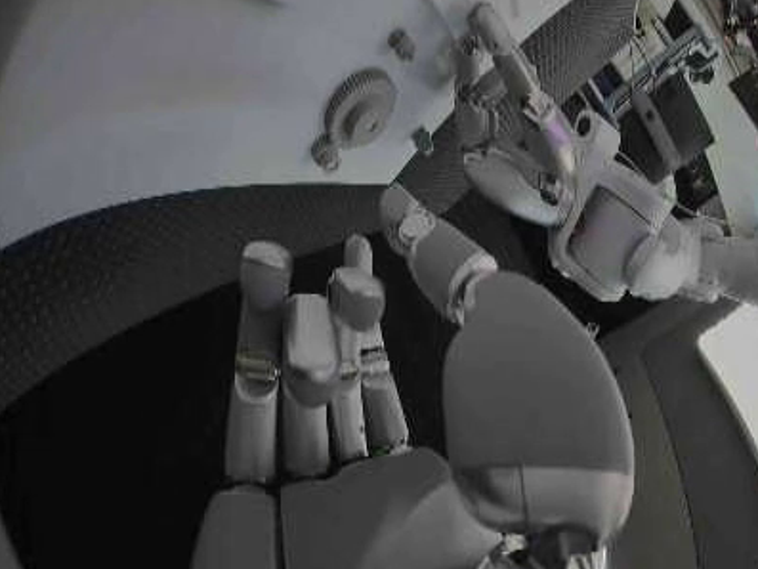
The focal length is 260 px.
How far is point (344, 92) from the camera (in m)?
0.148
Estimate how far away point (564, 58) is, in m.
0.303
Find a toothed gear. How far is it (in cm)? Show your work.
Pixel: (359, 111)
Opposite edges: (340, 147), (379, 69)
Span in the image = √((379 − 340)² + (147 − 69)²) = 87 px
Real span ≈ 5.6 cm
Distance = focal length × real span ÷ span in the image = 260 × 5.6 ÷ 87 = 16.7 cm
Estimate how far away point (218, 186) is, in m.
0.140
